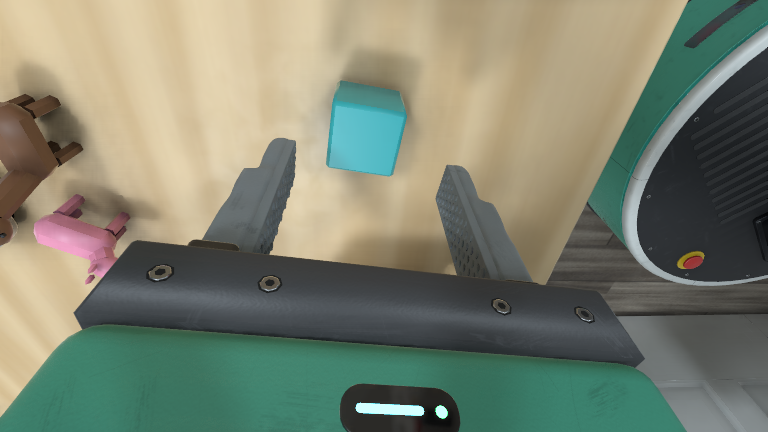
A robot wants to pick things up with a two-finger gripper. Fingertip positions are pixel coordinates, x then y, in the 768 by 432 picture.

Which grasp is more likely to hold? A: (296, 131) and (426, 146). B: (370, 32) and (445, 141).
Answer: A

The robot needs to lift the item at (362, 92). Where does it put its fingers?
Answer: [[314, 112], [414, 129]]

